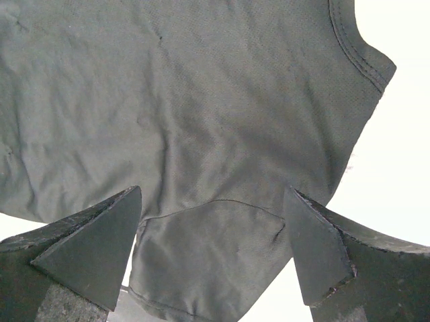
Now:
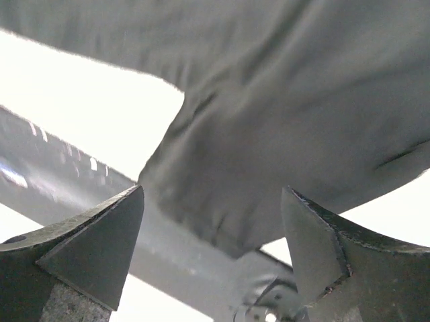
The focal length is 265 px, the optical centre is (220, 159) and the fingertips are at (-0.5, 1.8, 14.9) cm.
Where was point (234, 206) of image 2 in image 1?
[200, 290]
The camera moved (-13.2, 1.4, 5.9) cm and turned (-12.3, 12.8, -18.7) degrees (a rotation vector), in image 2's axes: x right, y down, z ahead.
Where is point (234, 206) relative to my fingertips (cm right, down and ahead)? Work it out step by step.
In image 1: (200, 290)
Lens distortion: small
Corrected for the turn = (200, 290) rotated by (12.3, -12.8, 18.7) degrees = (111, 209)
Parallax in x = 111 − 234 = -123 px
Pixels from centre = 111 − 220 = -109 px
Depth = (focal length × move right − pixels from centre × move ahead) / parallax = (265 × (-13.2) − (-109) × 5.9) / (-123) = (-3498 − (-643.1)) / (-123) = -2854.9 / (-123) = 23.2 cm
Right of the camera = (x − centre x) × depth / focal length = (234 − 220) × 23.2 / 265 = 1.2 cm
Down from the camera = (y − centre y) × depth / focal length = (206 − 159) × 23.2 / 265 = 4.1 cm
Offset = (right, down, depth) − fingertips = (1.2, 4.1, 23.2) − (-0.5, 1.8, 14.9) = (1.7, 2.3, 8.3) cm
Between the fingers? no
